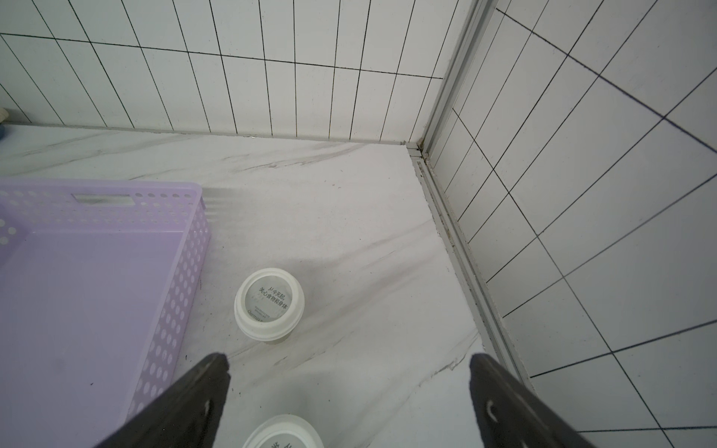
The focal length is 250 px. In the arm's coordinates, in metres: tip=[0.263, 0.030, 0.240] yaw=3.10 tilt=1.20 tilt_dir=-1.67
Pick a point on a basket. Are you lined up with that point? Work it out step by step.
Basket: pixel (103, 246)
Spot straight below the gripper: (320, 428)
Offset right in the picture ≈ -0.317 m
Offset up in the picture ≈ 0.182 m
Picture right, in the arm's axes = (cos(yaw), sin(yaw)) = (cos(3.10), sin(3.10)) = (-0.999, 0.042)
Picture up, in the arm's axes = (-sin(yaw), cos(yaw)) = (-0.042, -0.999)
Move = offset right · picture right + offset up · picture up = -0.317 · (-0.999, 0.042) + 0.182 · (-0.042, -0.999) = (0.309, -0.195) m
Goal = tip + move = (0.263, 0.030) + (0.309, -0.195) = (0.572, -0.165) m
Length of the move = √(0.309² + (-0.195)²) = 0.365 m
Lined up (within 0.02 m)? 0.365 ≥ 0.02, so no
